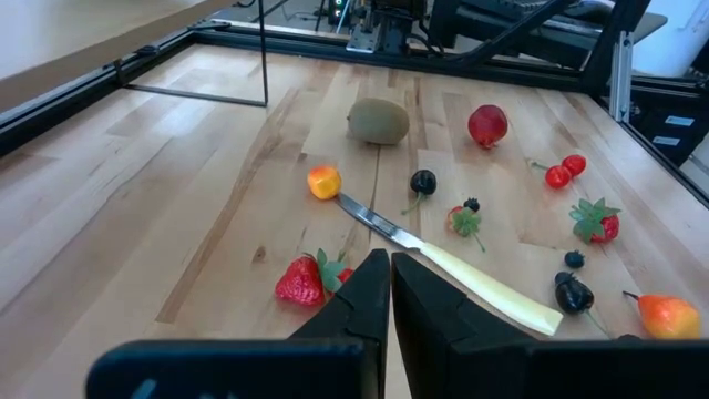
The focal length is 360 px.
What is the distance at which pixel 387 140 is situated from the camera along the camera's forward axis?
0.41m

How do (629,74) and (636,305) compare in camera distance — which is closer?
(636,305)

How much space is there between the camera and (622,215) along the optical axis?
1.194 ft

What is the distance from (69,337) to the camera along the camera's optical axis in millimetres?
213

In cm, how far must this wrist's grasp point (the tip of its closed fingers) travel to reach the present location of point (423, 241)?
19.2

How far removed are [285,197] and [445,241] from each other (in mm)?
151

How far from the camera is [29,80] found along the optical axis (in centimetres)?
16.1

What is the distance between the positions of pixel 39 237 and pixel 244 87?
331mm

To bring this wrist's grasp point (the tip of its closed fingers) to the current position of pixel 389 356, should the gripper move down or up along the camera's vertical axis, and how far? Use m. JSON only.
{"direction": "down", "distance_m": 0.076}

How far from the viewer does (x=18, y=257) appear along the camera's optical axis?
0.831 ft

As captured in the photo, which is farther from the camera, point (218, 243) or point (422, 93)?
point (422, 93)

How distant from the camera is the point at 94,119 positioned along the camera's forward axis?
0.41m

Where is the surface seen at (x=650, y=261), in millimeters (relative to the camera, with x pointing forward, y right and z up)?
(314, 259, -51)

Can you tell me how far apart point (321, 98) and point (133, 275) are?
0.35m

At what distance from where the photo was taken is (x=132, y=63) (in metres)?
0.52

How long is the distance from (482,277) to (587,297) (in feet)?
0.24

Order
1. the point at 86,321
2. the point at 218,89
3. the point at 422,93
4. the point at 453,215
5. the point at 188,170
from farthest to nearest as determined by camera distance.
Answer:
the point at 422,93 → the point at 218,89 → the point at 188,170 → the point at 453,215 → the point at 86,321

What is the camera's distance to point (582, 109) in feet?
1.93

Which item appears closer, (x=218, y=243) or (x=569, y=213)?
(x=218, y=243)

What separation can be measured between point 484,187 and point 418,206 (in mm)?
86

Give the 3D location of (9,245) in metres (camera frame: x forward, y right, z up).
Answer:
(0.260, -0.255, -0.031)

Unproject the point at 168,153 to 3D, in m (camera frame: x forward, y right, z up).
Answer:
(0.372, -0.197, 0.052)

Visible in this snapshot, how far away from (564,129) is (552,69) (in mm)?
223

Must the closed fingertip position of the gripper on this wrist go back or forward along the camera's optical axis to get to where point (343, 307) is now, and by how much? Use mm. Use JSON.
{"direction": "back", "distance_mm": 40}

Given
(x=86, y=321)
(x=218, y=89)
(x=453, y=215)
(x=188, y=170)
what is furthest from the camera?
(x=218, y=89)

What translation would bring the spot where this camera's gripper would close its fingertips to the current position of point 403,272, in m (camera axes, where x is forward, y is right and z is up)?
(-0.019, 0.001, 0.002)

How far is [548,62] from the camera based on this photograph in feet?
2.44
